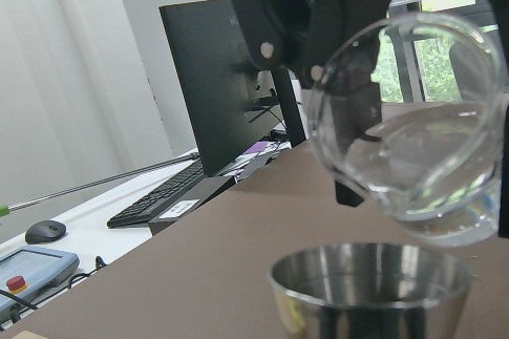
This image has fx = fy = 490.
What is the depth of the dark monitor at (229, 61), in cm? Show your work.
True span ≈ 31.1 cm
Endpoints: (212, 0), (252, 144)
Span in pixels = √((252 - 212)² + (144 - 0)²) = 149 px
Depth = focal length · true span / span in pixels = 490 · 31.1 / 149 = 102.3 cm
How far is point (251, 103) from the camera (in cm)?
111.7
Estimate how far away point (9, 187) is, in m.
2.414
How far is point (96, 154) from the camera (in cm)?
252.5
